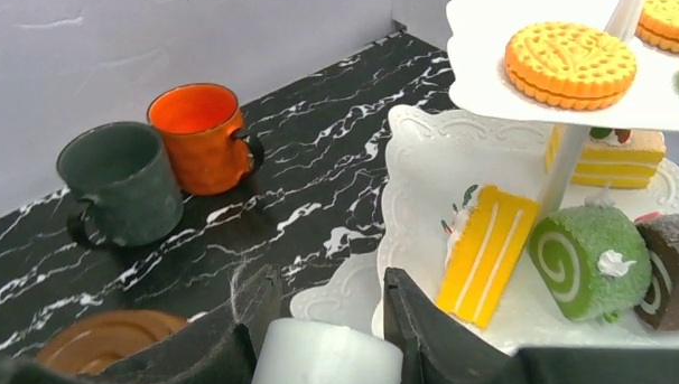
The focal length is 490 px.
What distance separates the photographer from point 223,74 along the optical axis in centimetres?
66.0

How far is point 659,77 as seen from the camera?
7.41 inches

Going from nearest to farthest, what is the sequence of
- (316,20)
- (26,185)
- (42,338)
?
(42,338), (26,185), (316,20)

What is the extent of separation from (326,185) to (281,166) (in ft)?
0.198

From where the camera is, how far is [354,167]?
0.543 meters

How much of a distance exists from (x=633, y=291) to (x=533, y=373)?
233 millimetres

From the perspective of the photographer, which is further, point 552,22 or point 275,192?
point 275,192

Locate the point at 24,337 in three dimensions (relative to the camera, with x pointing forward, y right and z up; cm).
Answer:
(40.5, -26.3, -12.2)

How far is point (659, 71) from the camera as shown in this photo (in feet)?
0.629

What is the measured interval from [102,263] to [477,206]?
14.32 inches

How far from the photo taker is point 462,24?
204 millimetres

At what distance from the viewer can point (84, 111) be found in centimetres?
56.5

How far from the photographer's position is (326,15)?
0.723m

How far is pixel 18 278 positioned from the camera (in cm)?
45.1

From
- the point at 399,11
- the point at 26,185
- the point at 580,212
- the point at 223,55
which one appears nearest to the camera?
the point at 580,212

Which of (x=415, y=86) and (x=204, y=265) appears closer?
(x=204, y=265)

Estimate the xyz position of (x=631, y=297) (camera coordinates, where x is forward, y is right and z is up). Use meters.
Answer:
(0.229, 0.144, -0.052)

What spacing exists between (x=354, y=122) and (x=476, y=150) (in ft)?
0.977

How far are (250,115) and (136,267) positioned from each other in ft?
0.812

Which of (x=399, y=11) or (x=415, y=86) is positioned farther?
(x=399, y=11)

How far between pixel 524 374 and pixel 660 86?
0.191m

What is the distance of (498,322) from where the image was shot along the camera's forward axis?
0.246 metres

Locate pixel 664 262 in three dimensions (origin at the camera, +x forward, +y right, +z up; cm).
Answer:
(21.8, 15.3, -3.3)
